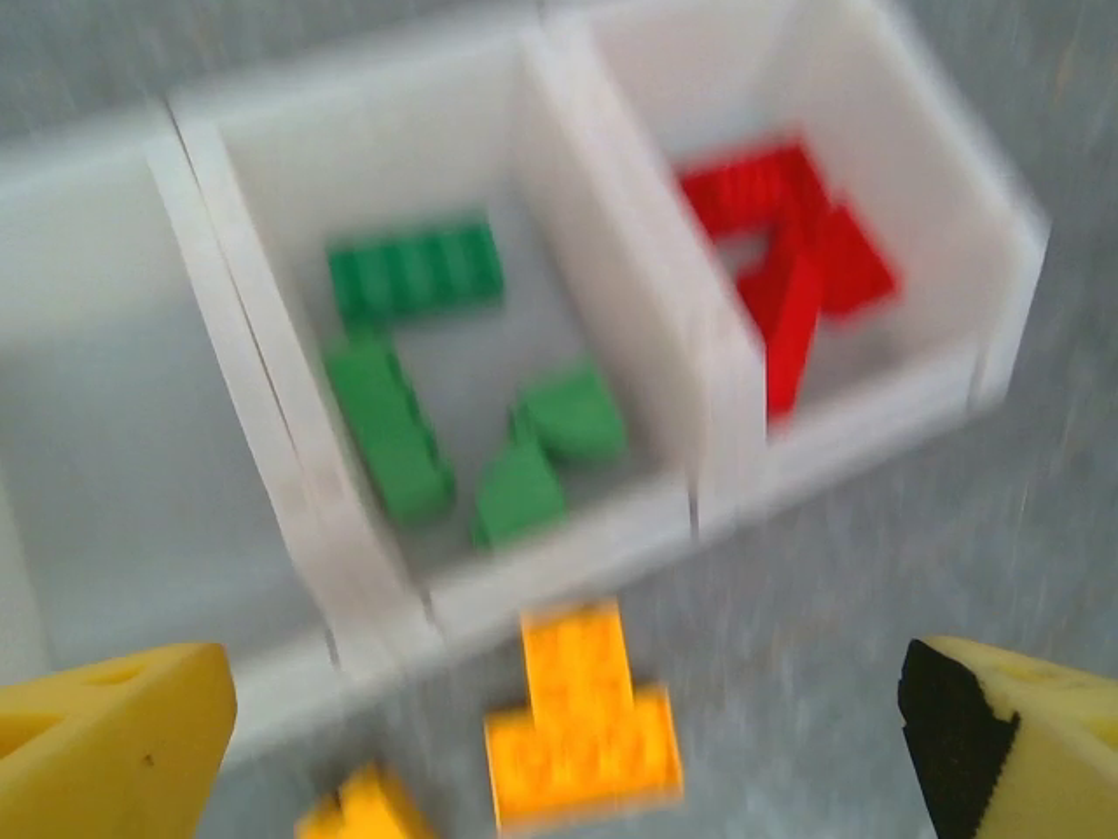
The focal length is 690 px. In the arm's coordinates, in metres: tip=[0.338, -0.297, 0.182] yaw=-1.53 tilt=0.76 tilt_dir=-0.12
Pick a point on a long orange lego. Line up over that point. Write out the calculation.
Long orange lego: pixel (591, 747)
Going straight down, the gripper lands at: (498, 650)
Gap right in the image: about 0.031 m
Gap up in the image: about -0.031 m
Image right, in the arm's axes = (cos(yaw), sin(yaw)) = (cos(-1.53), sin(-1.53)) = (0.041, -0.999)
Image up, in the arm's axes = (-sin(yaw), cos(yaw)) = (0.999, 0.041)
Move = gap right * image right + gap up * image up = 0.031 * (0.041, -0.999) + (-0.031) * (0.999, 0.041) = (-0.030, -0.032) m
New position = tip + move = (0.338, -0.297) + (-0.030, -0.032) = (0.308, -0.329) m
Distance to move = sqrt((-0.030)^2 + (-0.032)^2) = 0.044 m
Lined up to begin with (within 0.02 m)? 0.044 >= 0.02, so no
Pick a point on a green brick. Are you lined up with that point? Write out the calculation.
Green brick: pixel (432, 270)
Going straight down, the gripper lands at: (498, 650)
Gap right in the image: about -0.027 m
Gap up in the image: about 0.137 m
Image right, in the arm's axes = (cos(yaw), sin(yaw)) = (cos(-1.53), sin(-1.53)) = (0.041, -0.999)
Image up, in the arm's axes = (-sin(yaw), cos(yaw)) = (0.999, 0.041)
Move = gap right * image right + gap up * image up = -0.027 * (0.041, -0.999) + 0.137 * (0.999, 0.041) = (0.136, 0.033) m
New position = tip + move = (0.338, -0.297) + (0.136, 0.033) = (0.474, -0.264) m
Distance to move = sqrt(0.136^2 + 0.033^2) = 0.140 m
Lined up (within 0.02 m)? 0.140 >= 0.02, so no
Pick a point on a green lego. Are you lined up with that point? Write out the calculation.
Green lego: pixel (521, 502)
Going straight down, the gripper lands at: (498, 650)
Gap right in the image: about 0.005 m
Gap up in the image: about 0.048 m
Image right, in the arm's axes = (cos(yaw), sin(yaw)) = (cos(-1.53), sin(-1.53)) = (0.041, -0.999)
Image up, in the arm's axes = (-sin(yaw), cos(yaw)) = (0.999, 0.041)
Move = gap right * image right + gap up * image up = 0.005 * (0.041, -0.999) + 0.048 * (0.999, 0.041) = (0.048, -0.003) m
New position = tip + move = (0.338, -0.297) + (0.048, -0.003) = (0.386, -0.300) m
Distance to move = sqrt(0.048^2 + (-0.003)^2) = 0.048 m
Lined up (within 0.02 m)? 0.048 >= 0.02, so no
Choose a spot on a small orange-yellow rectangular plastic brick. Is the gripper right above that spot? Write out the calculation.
Small orange-yellow rectangular plastic brick: pixel (549, 773)
Going straight down, the gripper lands at: (498, 650)
Gap right in the image: about 0.016 m
Gap up in the image: about -0.039 m
Image right, in the arm's axes = (cos(yaw), sin(yaw)) = (cos(-1.53), sin(-1.53)) = (0.041, -0.999)
Image up, in the arm's axes = (-sin(yaw), cos(yaw)) = (0.999, 0.041)
Move = gap right * image right + gap up * image up = 0.016 * (0.041, -0.999) + (-0.039) * (0.999, 0.041) = (-0.038, -0.018) m
New position = tip + move = (0.338, -0.297) + (-0.038, -0.018) = (0.300, -0.315) m
Distance to move = sqrt((-0.038)^2 + (-0.018)^2) = 0.042 m
Lined up (within 0.02 m)? 0.042 >= 0.02, so no
